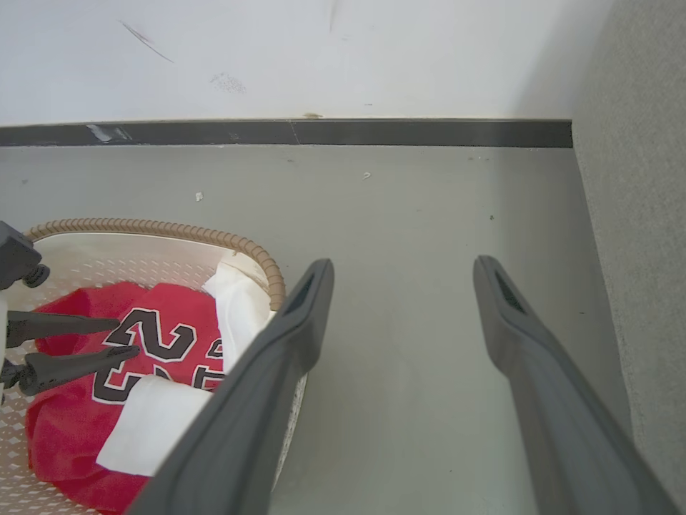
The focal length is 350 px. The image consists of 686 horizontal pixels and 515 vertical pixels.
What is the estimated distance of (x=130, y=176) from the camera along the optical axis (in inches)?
23.35

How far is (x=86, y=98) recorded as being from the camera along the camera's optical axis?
569mm

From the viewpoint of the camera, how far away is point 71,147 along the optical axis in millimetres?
664

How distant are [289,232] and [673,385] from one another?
40.5cm

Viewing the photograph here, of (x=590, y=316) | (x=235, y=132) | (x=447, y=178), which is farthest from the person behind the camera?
(x=235, y=132)

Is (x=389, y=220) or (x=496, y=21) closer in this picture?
(x=496, y=21)

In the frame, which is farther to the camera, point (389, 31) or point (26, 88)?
point (26, 88)

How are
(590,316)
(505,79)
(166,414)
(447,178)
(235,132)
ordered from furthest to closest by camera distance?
(235,132) > (447,178) > (505,79) > (590,316) > (166,414)

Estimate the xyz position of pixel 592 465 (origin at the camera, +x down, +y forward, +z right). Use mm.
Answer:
(31, 49, 37)

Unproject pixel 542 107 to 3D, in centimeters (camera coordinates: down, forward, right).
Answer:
(-18.5, 40.8, 24.5)

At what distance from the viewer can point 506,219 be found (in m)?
0.417

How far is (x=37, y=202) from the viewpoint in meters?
0.606

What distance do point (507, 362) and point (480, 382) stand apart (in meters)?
0.290

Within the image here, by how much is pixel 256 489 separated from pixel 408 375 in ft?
1.014

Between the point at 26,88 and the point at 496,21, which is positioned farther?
the point at 26,88

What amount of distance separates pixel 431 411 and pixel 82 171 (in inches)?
26.06

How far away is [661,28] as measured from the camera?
17.8 centimetres

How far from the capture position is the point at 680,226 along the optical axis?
6.11 inches

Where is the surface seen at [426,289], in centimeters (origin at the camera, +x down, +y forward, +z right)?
(3.6, 39.3, 9.4)

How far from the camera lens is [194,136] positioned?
58.8 centimetres

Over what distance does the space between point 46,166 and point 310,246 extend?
0.533 metres

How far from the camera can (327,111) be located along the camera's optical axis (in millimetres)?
494

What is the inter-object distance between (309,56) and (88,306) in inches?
14.31
